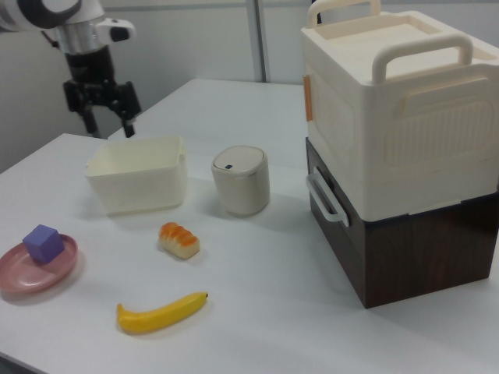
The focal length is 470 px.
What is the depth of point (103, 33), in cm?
79.7
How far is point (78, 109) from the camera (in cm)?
91.2
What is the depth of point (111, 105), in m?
0.86
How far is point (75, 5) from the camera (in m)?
0.73
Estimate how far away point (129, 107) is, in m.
0.85
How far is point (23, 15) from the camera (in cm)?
67.8
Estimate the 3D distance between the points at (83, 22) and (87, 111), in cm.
19.3
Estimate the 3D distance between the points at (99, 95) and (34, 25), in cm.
18.0
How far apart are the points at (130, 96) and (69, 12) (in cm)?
17.4
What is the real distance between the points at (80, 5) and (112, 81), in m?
0.14
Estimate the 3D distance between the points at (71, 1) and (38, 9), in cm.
5.7
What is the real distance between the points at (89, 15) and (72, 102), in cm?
19.0
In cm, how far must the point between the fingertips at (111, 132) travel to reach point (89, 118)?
5.2
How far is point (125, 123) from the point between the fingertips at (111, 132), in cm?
5.7
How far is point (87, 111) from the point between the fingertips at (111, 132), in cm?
6.0
